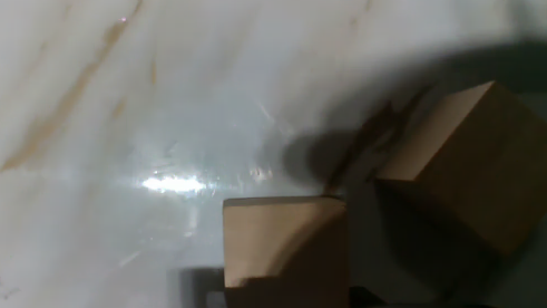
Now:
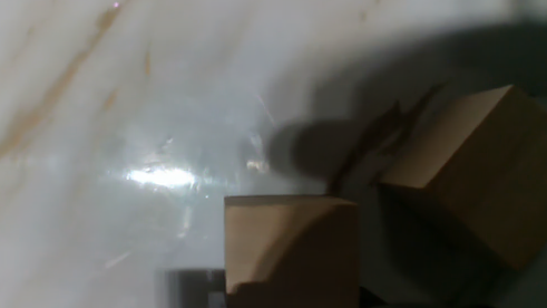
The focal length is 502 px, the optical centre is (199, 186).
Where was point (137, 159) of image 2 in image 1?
[146, 163]
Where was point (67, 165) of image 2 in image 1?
[80, 171]
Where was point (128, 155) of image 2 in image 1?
[137, 160]
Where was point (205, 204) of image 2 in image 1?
[210, 205]
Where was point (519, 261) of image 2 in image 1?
[507, 249]
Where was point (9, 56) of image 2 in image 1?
[24, 71]
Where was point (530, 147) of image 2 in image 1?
[514, 141]
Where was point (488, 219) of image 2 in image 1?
[476, 209]
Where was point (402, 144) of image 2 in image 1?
[396, 142]
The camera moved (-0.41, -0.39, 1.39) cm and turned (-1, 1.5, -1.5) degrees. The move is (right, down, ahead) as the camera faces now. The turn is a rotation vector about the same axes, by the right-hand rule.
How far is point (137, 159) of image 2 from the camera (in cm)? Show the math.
Same point in image 1: (146, 163)
Lens distortion: small
Corrected for the turn = (146, 163) rotated by (1, -1.5, 1.5) degrees = (133, 153)
Shift in y = 153 - 159 = -6 px, too small to triangulate
Estimated depth ≈ 23.8 cm
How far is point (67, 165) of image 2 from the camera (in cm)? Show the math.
Same point in image 1: (80, 171)
Lens distortion: small
Corrected for the turn = (80, 171) rotated by (1, -1.5, 1.5) degrees = (66, 159)
Shift in y = 159 - 165 = -6 px, too small to triangulate
Estimated depth ≈ 23.9 cm
